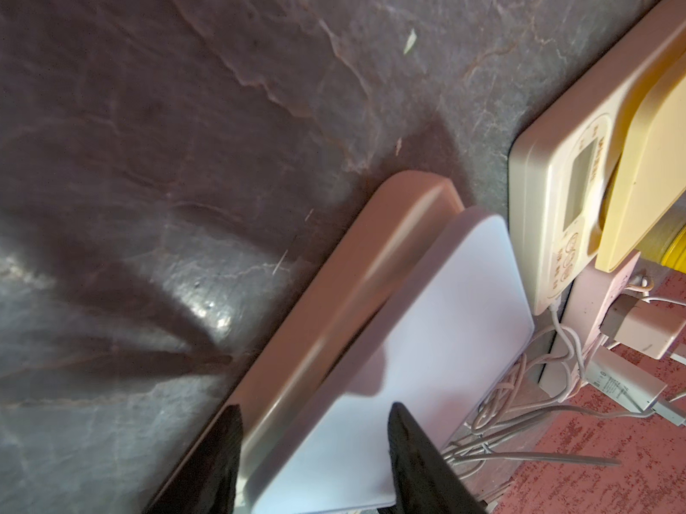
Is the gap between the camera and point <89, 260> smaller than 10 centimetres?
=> yes
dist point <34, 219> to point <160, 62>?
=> 4.1 centimetres
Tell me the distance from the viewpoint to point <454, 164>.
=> 12.9 centimetres
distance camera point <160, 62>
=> 5.8 centimetres
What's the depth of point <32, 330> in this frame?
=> 6.3 centimetres
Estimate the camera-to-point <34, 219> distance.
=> 5.5 centimetres
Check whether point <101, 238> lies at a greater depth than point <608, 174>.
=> no
